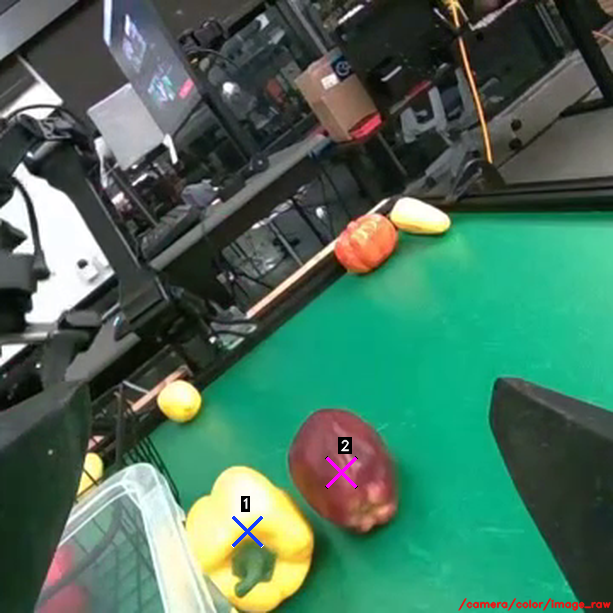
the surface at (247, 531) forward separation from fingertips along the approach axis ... 16.1 cm
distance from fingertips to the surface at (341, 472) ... 23.7 cm
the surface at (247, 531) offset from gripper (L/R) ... Left by 1.1 cm
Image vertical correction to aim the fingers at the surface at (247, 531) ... Down
